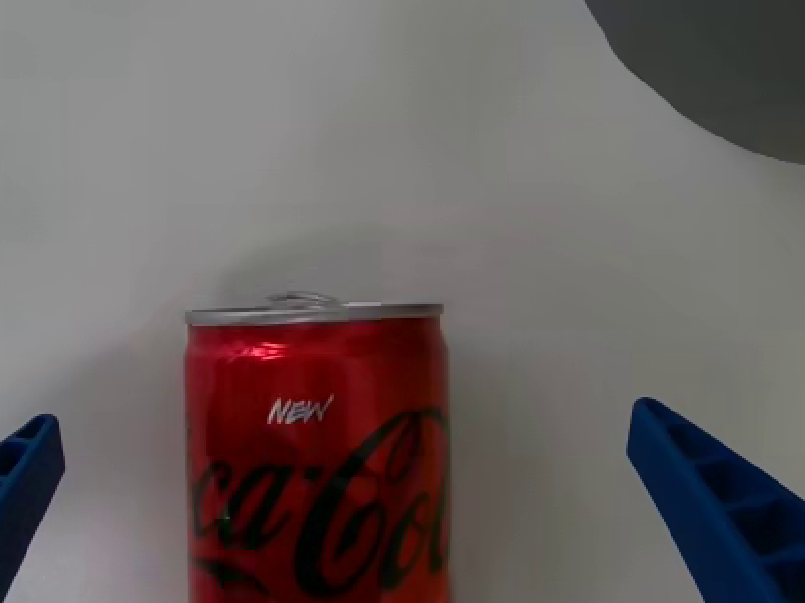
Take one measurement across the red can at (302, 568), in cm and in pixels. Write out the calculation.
Physical span ~ 4.5 cm
Edge pixels: (192, 571), (447, 566)
Span in pixels = sqrt((447 - 192)**2 + (571 - 566)**2) = 255 px
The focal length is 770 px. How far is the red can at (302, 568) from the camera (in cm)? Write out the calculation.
Depth = focal length * physical span / span in pixels = 770 * 4.5 / 255 = 13.6 cm
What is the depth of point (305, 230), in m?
0.185
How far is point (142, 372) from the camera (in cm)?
17.6
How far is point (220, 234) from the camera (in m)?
0.182
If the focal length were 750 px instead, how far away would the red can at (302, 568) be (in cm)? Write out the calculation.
Depth = focal length * physical span / span in pixels = 750 * 4.5 / 255 = 13.2 cm
